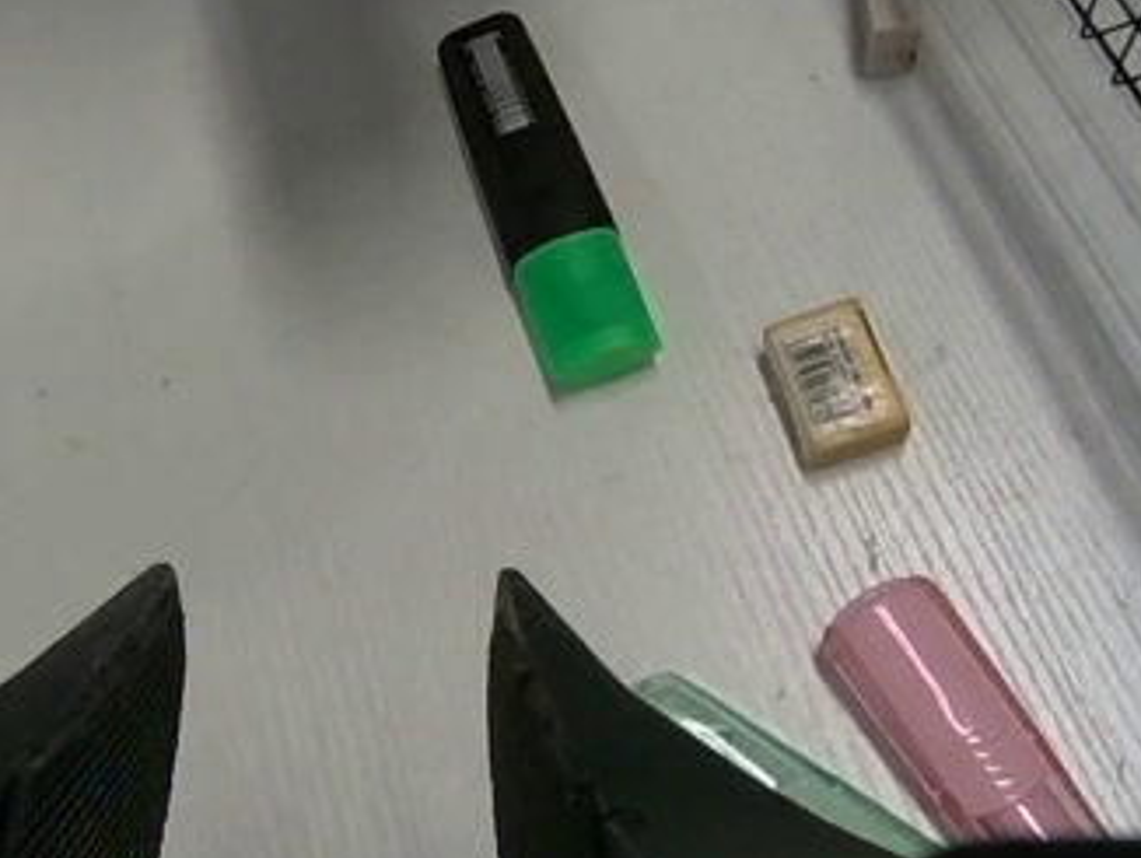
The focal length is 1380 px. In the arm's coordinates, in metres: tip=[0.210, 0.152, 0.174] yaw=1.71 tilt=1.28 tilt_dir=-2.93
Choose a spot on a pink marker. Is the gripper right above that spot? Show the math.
Pink marker: pixel (929, 695)
Going straight down, the gripper lands at: (533, 803)
Offset right in the image ≈ 0.082 m
Offset up in the image ≈ 0.018 m
Image right, in the arm's axes = (cos(yaw), sin(yaw)) = (cos(1.71), sin(1.71)) = (-0.139, 0.990)
Image up, in the arm's axes = (-sin(yaw), cos(yaw)) = (-0.990, -0.139)
Move = offset right × image right + offset up × image up = 0.082 × (-0.139, 0.990) + 0.018 × (-0.990, -0.139) = (-0.029, 0.079) m
Target = tip + move = (0.210, 0.152) + (-0.029, 0.079) = (0.181, 0.231) m
Length of the move = √((-0.029)² + 0.079²) = 0.084 m
Lined up (within 0.02 m)? 0.084 ≥ 0.02, so no
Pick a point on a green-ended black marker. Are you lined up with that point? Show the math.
Green-ended black marker: pixel (554, 236)
Going straight down, the gripper lands at: (533, 803)
Offset right in the image ≈ 0.011 m
Offset up in the image ≈ 0.129 m
Image right, in the arm's axes = (cos(yaw), sin(yaw)) = (cos(1.71), sin(1.71)) = (-0.139, 0.990)
Image up, in the arm's axes = (-sin(yaw), cos(yaw)) = (-0.990, -0.139)
Move = offset right × image right + offset up × image up = 0.011 × (-0.139, 0.990) + 0.129 × (-0.990, -0.139) = (-0.129, -0.007) m
Target = tip + move = (0.210, 0.152) + (-0.129, -0.007) = (0.081, 0.145) m
Length of the move = √((-0.129)² + (-0.007)²) = 0.129 m
Lined up (within 0.02 m)? 0.129 ≥ 0.02, so no
